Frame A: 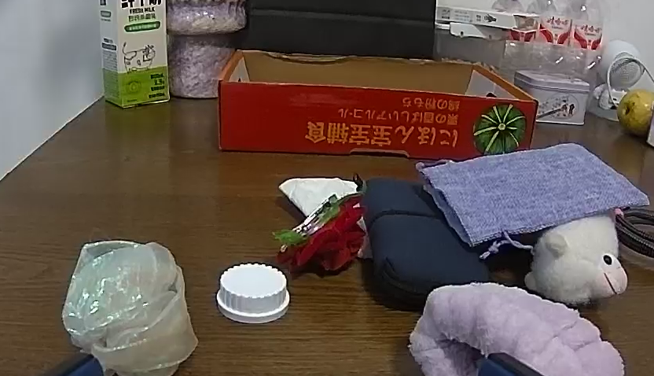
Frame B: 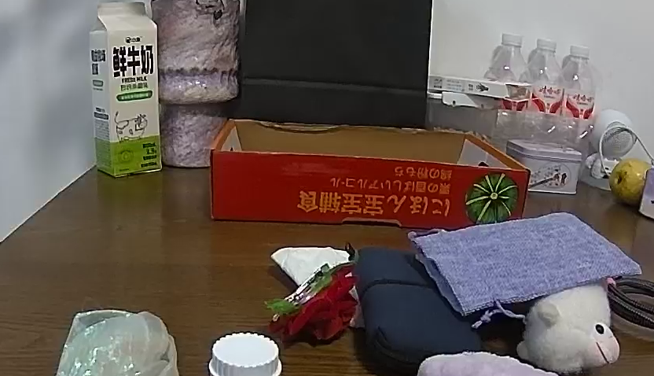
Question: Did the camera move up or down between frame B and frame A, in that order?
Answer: down

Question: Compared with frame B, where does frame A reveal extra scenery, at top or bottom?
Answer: bottom

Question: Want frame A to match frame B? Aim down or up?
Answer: up

